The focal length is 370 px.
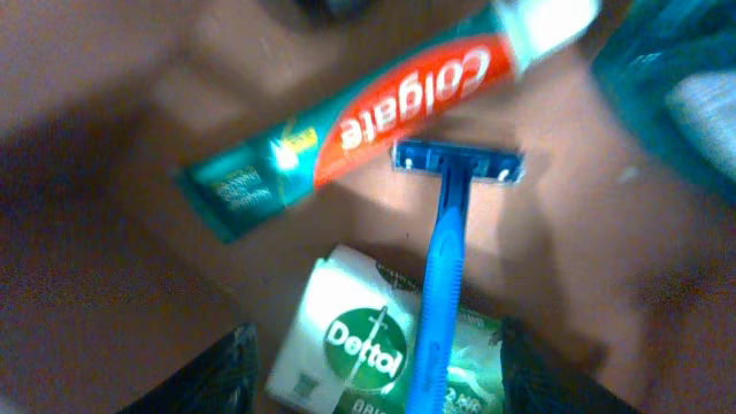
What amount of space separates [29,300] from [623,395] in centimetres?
20.3

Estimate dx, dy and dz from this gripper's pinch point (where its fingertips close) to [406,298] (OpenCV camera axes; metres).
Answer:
(0.014, -0.005, 0.026)

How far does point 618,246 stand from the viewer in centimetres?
12.7

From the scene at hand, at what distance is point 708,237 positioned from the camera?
12.1cm

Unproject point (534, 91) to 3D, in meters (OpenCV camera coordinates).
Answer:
(0.055, -0.037, 0.120)

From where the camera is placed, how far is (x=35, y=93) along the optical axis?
0.10 m

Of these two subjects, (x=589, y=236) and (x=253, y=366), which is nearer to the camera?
(x=253, y=366)

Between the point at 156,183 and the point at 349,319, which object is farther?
the point at 156,183

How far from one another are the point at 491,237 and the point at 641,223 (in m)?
0.05

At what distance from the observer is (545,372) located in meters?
0.07

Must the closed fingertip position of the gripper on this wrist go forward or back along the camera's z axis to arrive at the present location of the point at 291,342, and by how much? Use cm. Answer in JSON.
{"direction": "forward", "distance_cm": 2.9}

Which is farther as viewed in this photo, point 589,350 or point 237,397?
point 589,350

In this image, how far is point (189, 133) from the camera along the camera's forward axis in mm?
144

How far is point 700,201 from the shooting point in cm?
11.9

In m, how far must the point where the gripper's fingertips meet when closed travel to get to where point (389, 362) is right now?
0.03

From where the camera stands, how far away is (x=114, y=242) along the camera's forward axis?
0.14 metres

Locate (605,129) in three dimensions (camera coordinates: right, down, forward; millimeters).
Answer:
(77, -25, 119)

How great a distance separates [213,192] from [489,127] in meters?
0.10

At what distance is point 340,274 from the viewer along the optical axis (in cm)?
12.2

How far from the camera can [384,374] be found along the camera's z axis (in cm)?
11.9

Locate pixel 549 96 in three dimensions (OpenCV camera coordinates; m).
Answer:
(0.059, -0.035, 0.120)

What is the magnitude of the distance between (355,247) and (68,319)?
9.4 cm

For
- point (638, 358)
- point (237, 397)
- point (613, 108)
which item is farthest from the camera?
point (638, 358)

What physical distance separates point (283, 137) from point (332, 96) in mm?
21

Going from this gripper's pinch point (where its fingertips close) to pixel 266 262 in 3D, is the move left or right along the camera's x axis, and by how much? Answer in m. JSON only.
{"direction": "left", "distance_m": 0.040}

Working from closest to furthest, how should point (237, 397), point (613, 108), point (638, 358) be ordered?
point (237, 397), point (613, 108), point (638, 358)
